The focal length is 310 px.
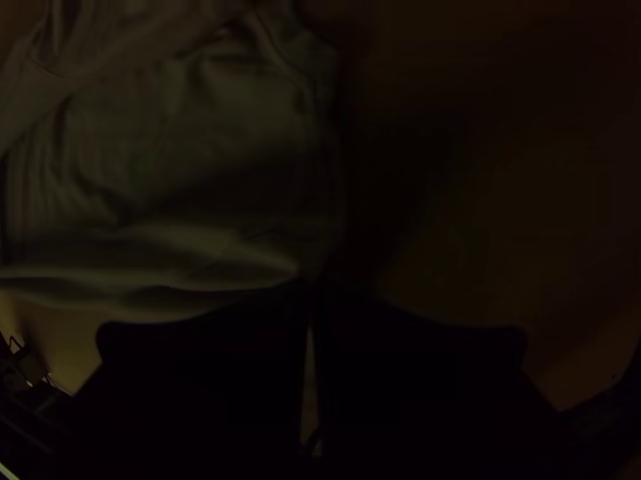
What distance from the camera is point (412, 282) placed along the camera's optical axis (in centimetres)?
18.4

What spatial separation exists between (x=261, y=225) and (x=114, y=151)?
13.4cm

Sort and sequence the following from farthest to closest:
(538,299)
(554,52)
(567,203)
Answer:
1. (538,299)
2. (567,203)
3. (554,52)

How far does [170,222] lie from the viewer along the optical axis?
0.551ft

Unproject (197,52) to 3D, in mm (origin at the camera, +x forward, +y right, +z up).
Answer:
(149, -75, 112)

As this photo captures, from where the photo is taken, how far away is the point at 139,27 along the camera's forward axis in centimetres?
13.4

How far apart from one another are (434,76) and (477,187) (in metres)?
0.07

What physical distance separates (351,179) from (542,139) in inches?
4.76

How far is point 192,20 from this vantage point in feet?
0.44

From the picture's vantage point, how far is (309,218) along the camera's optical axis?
0.16 metres

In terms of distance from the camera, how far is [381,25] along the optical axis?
0.13 metres

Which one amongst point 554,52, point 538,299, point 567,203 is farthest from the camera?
point 538,299

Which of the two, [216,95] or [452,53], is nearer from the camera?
[452,53]

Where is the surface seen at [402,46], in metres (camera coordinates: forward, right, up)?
(0.135, 0.045, 0.101)

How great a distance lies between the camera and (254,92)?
155mm

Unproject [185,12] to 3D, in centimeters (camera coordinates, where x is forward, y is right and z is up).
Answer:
(13.1, -8.1, 13.3)

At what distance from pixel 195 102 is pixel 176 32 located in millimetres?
49

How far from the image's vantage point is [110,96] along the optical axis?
0.17 metres

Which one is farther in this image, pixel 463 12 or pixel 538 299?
pixel 538 299

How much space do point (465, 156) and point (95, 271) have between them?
25.8cm

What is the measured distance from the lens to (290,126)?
15.8cm

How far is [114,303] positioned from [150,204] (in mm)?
83

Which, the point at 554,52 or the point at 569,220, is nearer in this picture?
the point at 554,52
